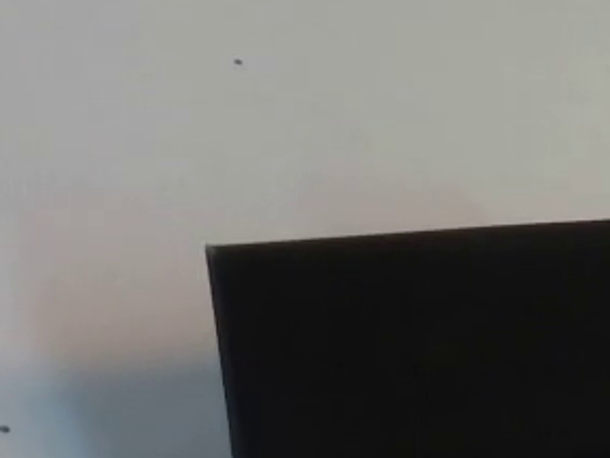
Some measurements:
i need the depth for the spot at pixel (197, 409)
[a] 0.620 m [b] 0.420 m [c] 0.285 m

b

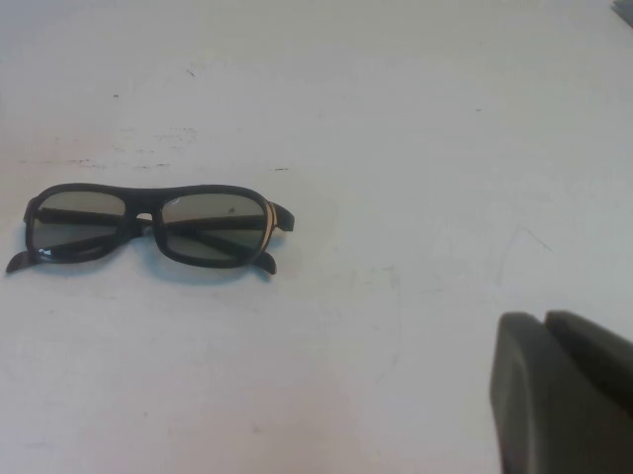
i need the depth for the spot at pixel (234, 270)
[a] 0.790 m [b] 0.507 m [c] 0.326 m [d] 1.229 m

c

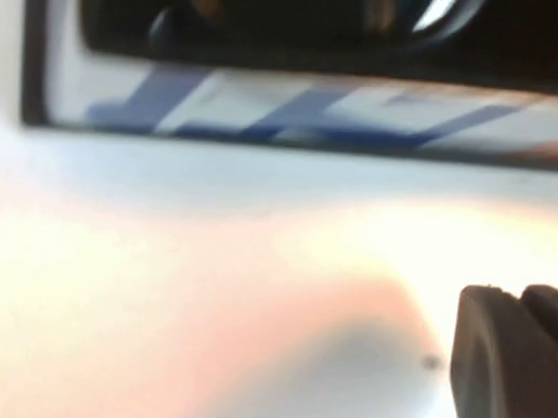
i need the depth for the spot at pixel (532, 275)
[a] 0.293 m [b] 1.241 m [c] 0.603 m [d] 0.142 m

d

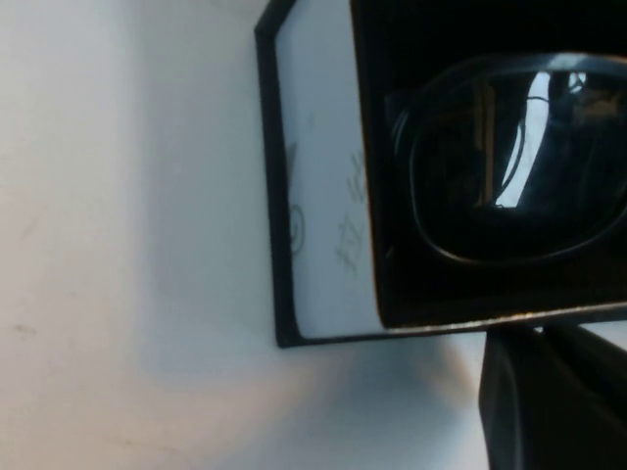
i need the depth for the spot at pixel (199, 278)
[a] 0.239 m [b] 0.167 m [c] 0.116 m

c

